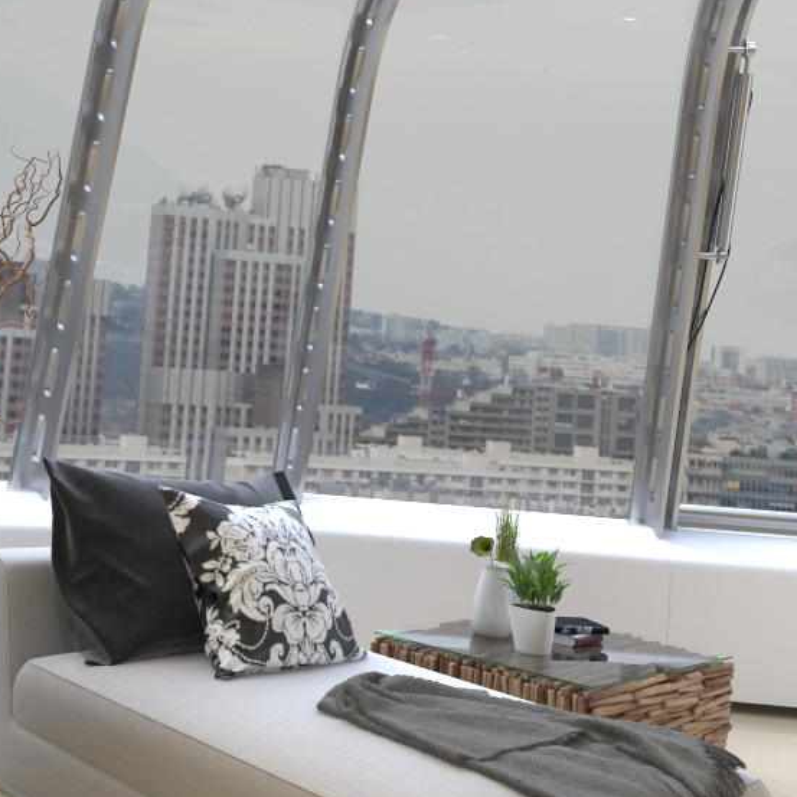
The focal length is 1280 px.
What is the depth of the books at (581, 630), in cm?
464.7
